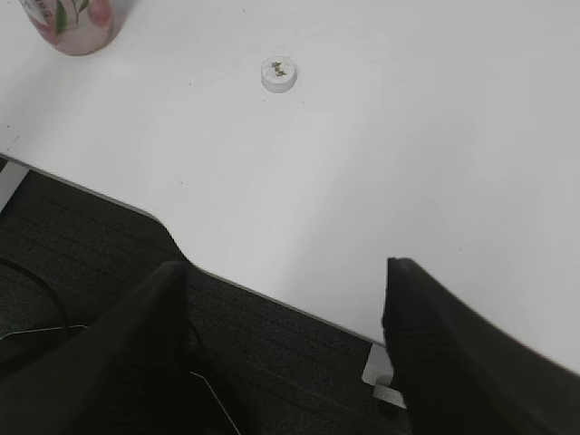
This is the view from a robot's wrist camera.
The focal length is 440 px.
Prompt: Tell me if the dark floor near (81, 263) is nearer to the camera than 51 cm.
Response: no

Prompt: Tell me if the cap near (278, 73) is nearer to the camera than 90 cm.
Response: yes

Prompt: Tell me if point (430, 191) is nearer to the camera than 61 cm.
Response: yes

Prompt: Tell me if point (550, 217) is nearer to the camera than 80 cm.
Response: yes

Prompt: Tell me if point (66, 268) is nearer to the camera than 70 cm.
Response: no

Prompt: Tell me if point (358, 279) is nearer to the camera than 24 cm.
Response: no

